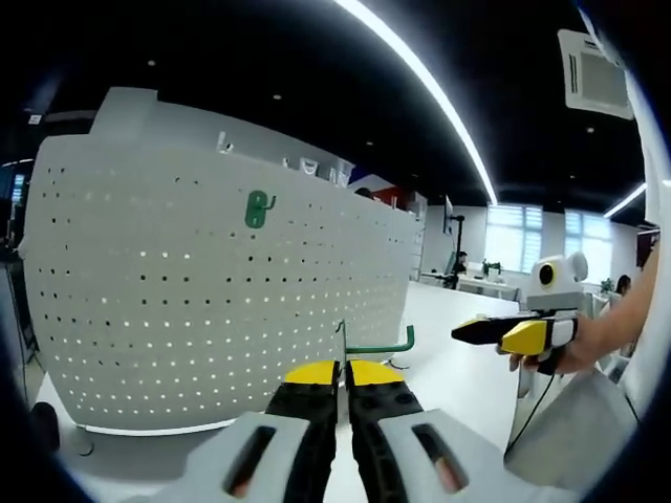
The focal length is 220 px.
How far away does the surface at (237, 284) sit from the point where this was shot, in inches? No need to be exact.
9 inches.
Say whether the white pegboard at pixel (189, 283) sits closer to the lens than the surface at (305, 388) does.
No.
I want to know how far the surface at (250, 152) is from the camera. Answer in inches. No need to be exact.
100 inches.
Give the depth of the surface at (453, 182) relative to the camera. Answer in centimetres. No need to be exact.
421 centimetres.
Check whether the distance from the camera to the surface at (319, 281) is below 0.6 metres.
Yes.
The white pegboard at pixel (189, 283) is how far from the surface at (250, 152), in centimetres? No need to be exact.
289 centimetres.
